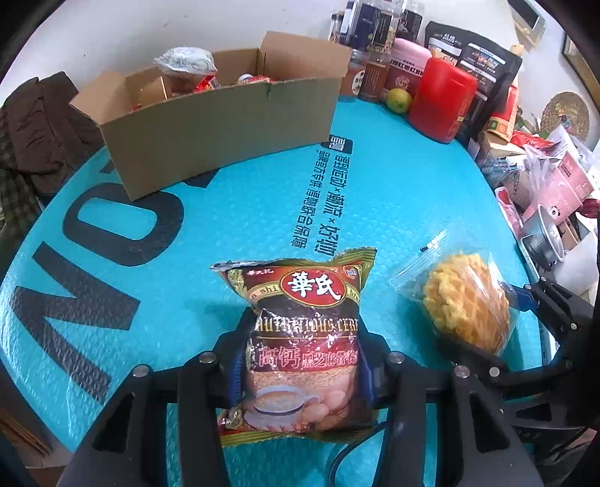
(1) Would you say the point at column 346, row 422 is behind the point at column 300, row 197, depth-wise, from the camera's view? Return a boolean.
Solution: false
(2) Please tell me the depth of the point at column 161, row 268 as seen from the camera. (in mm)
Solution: 147 mm
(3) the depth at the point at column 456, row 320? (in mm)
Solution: 112 mm
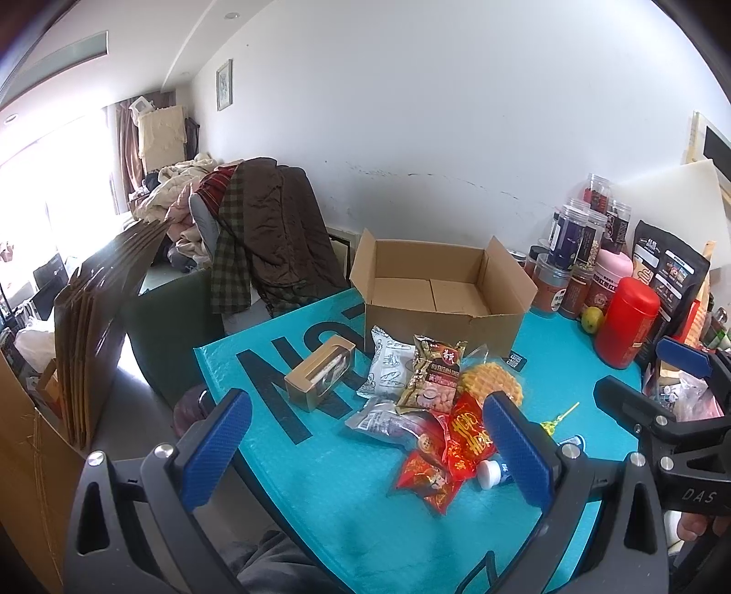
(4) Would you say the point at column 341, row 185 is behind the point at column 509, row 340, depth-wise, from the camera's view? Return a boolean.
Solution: true
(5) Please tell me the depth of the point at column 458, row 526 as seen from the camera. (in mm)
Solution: 203 mm
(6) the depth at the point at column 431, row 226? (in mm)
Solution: 848 mm
